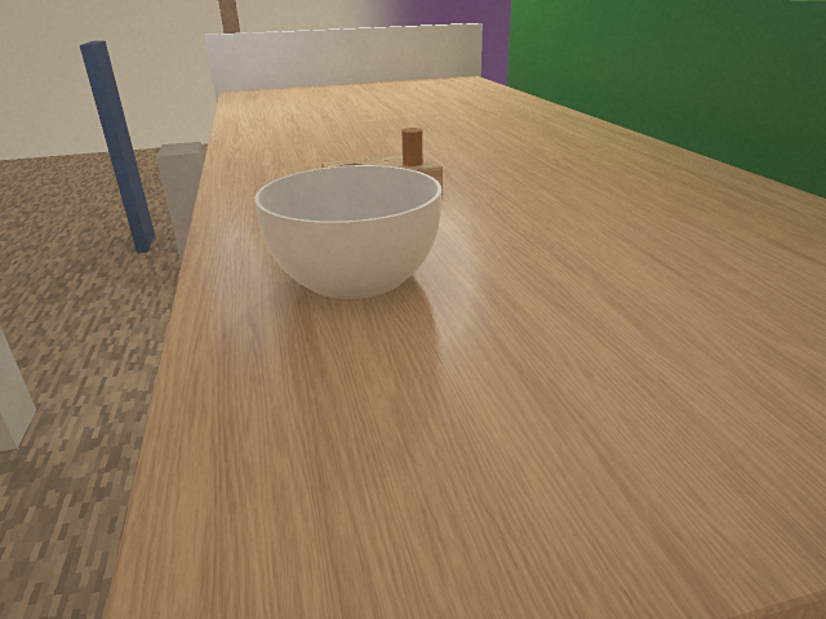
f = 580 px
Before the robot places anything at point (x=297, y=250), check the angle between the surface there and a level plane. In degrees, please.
82°.
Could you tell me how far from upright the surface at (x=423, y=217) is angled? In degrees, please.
2°.
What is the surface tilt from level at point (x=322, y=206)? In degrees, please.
76°.
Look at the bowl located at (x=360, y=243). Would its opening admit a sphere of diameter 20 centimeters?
No.
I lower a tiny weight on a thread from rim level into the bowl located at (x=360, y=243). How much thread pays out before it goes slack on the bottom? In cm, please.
6 centimeters.
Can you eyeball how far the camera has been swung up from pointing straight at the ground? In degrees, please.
61°.
